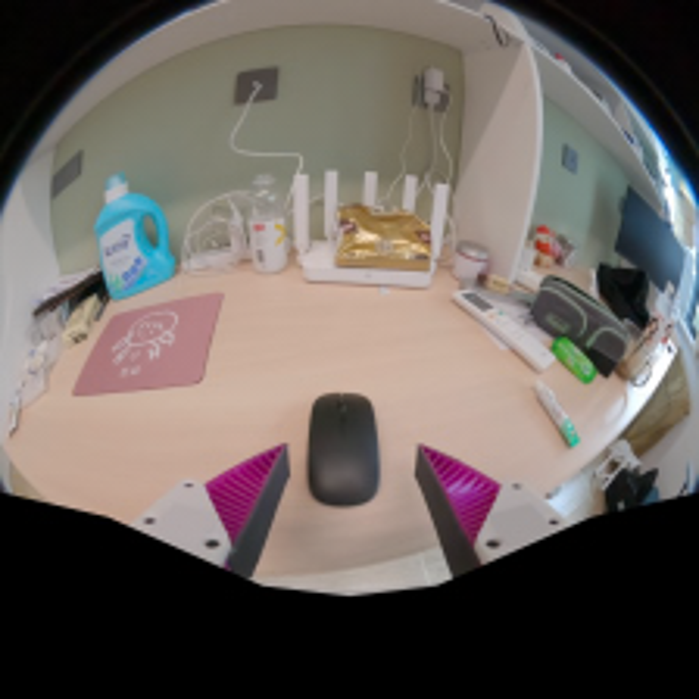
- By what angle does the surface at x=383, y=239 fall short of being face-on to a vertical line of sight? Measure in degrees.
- ~56°
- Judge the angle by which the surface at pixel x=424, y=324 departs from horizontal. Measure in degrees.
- ~0°
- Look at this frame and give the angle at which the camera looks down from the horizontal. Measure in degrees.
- ~42°
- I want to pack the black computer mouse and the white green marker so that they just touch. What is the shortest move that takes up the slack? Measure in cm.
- ~21.0 cm
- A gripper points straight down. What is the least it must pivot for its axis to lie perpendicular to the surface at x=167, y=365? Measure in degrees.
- ~0°
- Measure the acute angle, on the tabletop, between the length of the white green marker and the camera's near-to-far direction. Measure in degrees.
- ~20°
